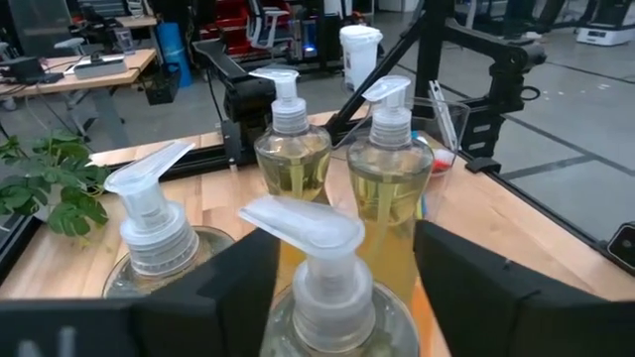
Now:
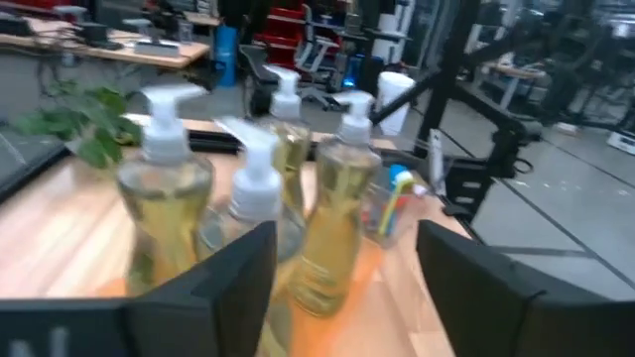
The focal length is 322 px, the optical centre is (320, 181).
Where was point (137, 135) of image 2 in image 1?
hidden
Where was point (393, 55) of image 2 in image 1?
[345, 7]
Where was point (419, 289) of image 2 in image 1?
hidden
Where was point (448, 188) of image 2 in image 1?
[458, 139]
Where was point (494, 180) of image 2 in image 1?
[504, 118]
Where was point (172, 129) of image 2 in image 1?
[167, 224]
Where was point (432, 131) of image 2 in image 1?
[431, 84]
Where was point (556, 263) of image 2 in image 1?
[558, 173]
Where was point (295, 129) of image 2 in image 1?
[309, 143]
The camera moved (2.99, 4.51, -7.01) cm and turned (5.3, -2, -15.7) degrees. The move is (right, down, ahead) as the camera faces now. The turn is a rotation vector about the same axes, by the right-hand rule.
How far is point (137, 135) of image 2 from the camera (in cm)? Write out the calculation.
Match in image 1: hidden, so can't triangulate
Depth by eye ≈ 58.6 cm
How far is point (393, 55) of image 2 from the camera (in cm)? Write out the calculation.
Match in image 1: (345, 7)
Lens distortion: small
Corrected for the turn = (345, 7) rotated by (-5.3, 2, 15.7) degrees = (395, 57)
Disparity in x = 395 − 393 = 2 px, too small to triangulate
Depth by eye ≈ 423.4 cm
